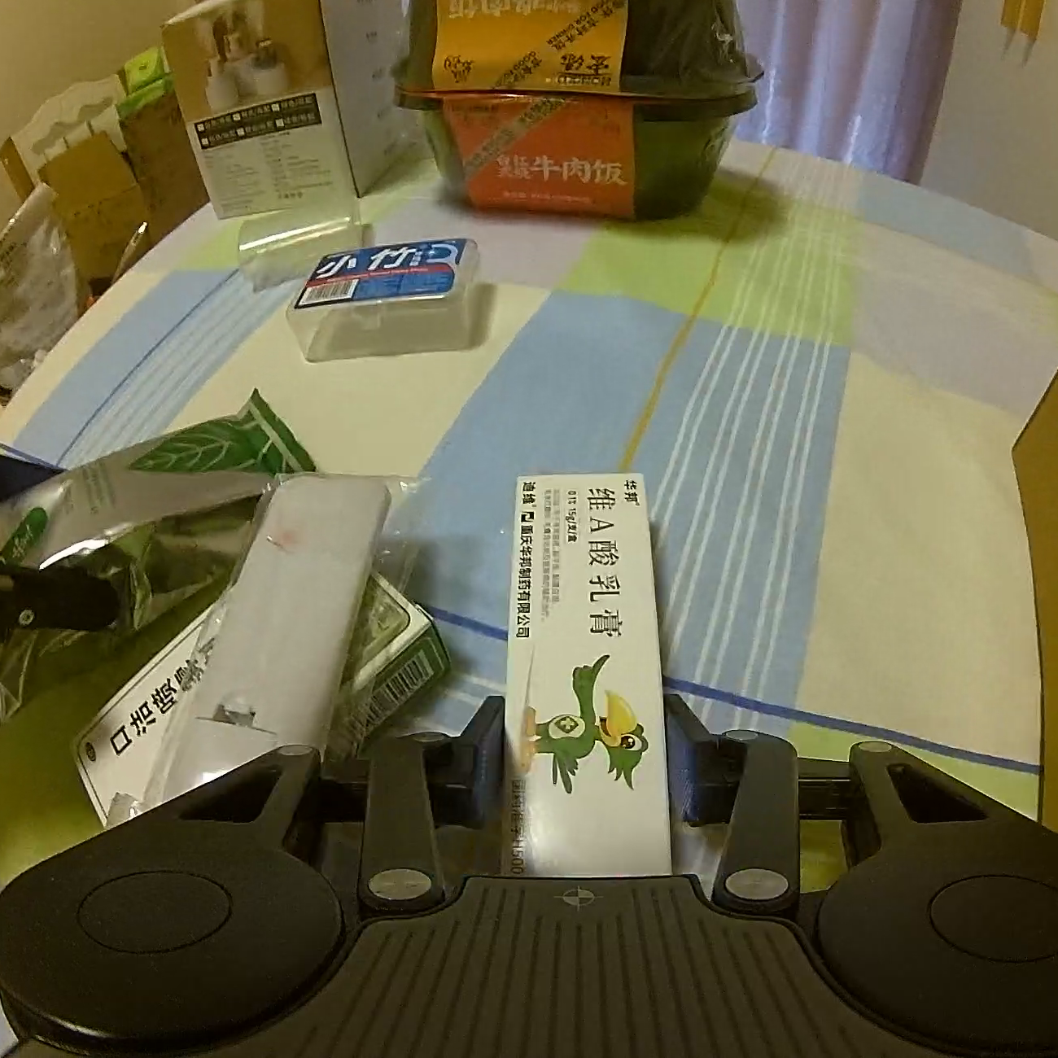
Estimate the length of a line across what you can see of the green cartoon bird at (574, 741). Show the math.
Physical size ≈ 2.6 cm
Edge pixels: (521, 767), (633, 714)
Size in pixels = √((633 − 521)² + (767 − 714)²) = 124 px
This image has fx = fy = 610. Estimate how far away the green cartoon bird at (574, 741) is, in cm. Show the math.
Distance = focal length × physical size ÷ size in pixels = 610 × 2.6 ÷ 124 = 12.8 cm
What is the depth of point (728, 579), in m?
0.190
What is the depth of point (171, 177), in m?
0.716
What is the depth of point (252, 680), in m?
0.127
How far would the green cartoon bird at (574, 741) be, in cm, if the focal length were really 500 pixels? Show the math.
Distance = focal length × physical size ÷ size in pixels = 500 × 2.6 ÷ 124 = 10.5 cm
